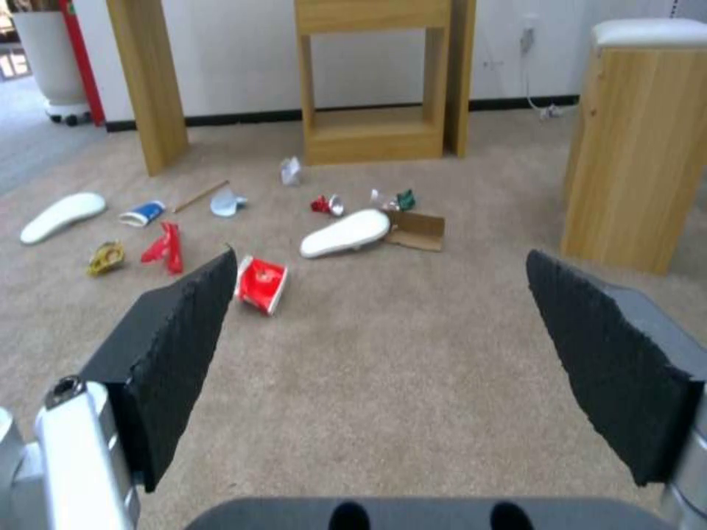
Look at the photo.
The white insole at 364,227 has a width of eighty millimetres.
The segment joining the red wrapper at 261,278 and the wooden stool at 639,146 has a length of eight hundred ninety-seven millimetres.
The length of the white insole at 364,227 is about two hundred fifty-five millimetres.
